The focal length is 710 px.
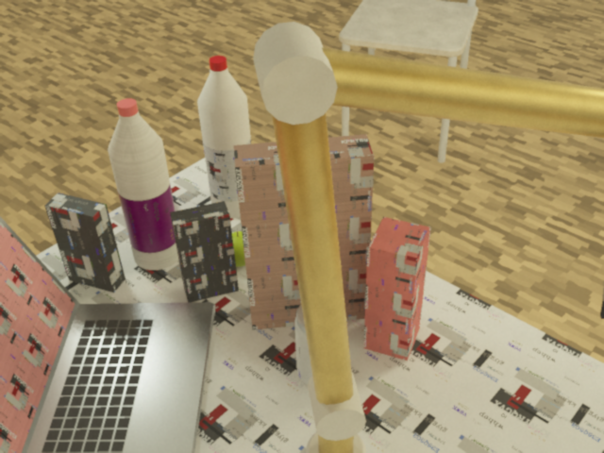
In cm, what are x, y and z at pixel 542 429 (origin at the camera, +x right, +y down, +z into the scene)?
(33.3, 28.2, 98.7)

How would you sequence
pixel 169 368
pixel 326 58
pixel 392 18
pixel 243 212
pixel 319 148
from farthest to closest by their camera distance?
pixel 392 18 → pixel 169 368 → pixel 243 212 → pixel 319 148 → pixel 326 58

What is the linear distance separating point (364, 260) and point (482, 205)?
150.8cm

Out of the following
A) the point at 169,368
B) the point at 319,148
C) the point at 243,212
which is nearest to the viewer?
the point at 319,148

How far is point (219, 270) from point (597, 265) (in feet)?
4.903

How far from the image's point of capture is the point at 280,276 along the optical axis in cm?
108.0

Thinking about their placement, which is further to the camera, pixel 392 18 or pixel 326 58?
pixel 392 18

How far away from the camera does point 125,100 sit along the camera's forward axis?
1111mm

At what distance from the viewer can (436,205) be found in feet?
8.167

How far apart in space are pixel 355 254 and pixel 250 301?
18.1 centimetres

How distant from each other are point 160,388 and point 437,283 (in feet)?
1.615

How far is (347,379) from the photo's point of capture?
81.9 centimetres

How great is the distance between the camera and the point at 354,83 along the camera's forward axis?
1.898ft

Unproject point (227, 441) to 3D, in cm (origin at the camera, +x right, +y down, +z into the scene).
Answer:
(-10.3, 29.8, 98.8)

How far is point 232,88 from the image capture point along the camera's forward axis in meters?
1.231

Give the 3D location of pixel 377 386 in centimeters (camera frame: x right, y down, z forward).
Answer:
(11.1, 23.7, 105.3)

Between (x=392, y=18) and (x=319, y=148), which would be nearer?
(x=319, y=148)

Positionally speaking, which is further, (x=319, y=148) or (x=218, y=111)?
(x=218, y=111)

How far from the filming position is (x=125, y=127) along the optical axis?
1.110 m

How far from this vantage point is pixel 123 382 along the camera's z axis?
1057 millimetres

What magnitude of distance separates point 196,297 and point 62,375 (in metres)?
0.245

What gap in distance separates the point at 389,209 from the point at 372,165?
5.005ft

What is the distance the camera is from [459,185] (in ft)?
8.451
